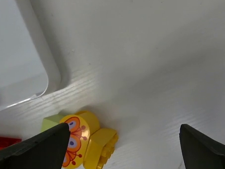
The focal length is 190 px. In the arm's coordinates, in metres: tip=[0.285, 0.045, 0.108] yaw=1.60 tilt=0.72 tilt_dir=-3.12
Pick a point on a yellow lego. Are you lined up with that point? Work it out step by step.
Yellow lego: pixel (98, 153)
Spot straight below the gripper: (126, 107)
Offset right in the image: about -0.027 m
Offset up in the image: about -0.036 m
Image right, in the arm's axes = (cos(yaw), sin(yaw)) = (cos(1.60), sin(1.60)) = (-0.029, 1.000)
Image up, in the arm's axes = (-sin(yaw), cos(yaw)) = (-1.000, -0.029)
Move = offset right * image right + offset up * image up = -0.027 * (-0.029, 1.000) + (-0.036) * (-1.000, -0.029) = (0.037, -0.026) m
New position = tip + move = (0.285, 0.045) + (0.037, -0.026) = (0.322, 0.019) m
Distance to move = sqrt(0.037^2 + (-0.026)^2) = 0.045 m
Lined up (within 0.02 m)? 0.045 >= 0.02, so no
